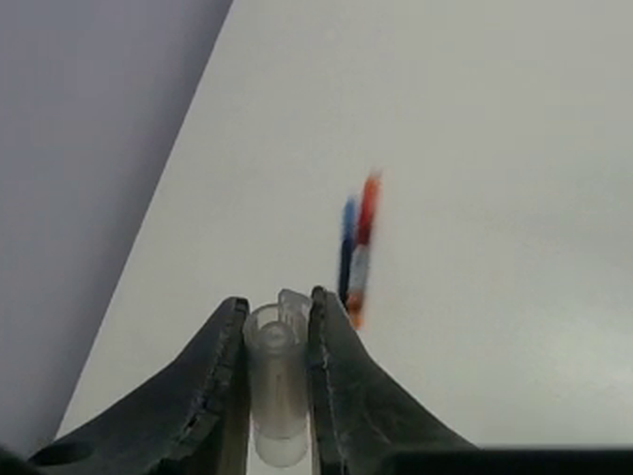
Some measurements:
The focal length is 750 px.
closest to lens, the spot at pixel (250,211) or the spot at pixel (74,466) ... The spot at pixel (74,466)
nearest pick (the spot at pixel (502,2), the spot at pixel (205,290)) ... The spot at pixel (502,2)
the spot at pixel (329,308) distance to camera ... 13.2 cm
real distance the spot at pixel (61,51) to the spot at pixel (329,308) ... 69.1 cm
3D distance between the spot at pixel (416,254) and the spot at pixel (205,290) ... 23.5 cm
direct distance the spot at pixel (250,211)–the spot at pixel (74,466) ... 58.1 cm
